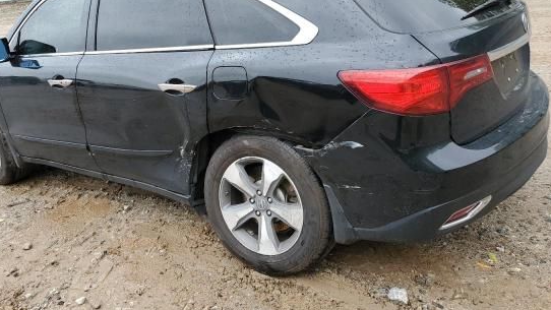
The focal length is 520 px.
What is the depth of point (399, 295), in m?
2.592
